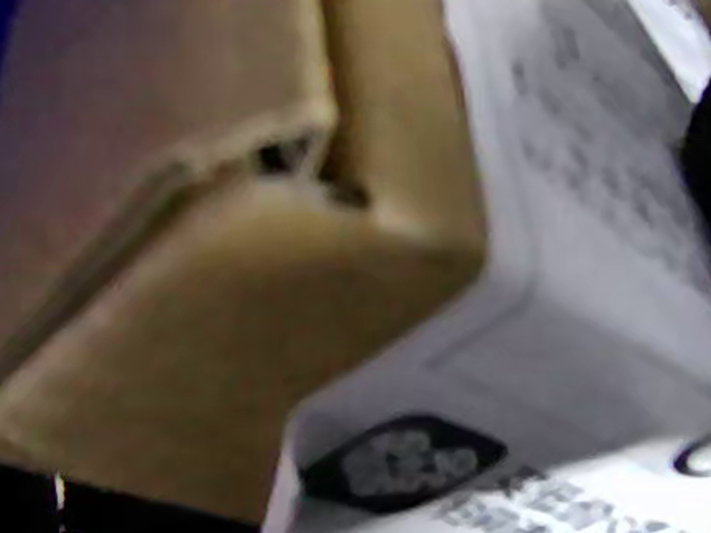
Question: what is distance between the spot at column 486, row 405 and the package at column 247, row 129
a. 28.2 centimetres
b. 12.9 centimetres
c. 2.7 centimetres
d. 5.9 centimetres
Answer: c.

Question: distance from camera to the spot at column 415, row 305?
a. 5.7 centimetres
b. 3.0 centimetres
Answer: a.

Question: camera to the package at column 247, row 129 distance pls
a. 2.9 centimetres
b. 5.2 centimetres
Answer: b.

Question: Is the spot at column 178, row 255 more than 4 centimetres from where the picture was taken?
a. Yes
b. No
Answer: a.

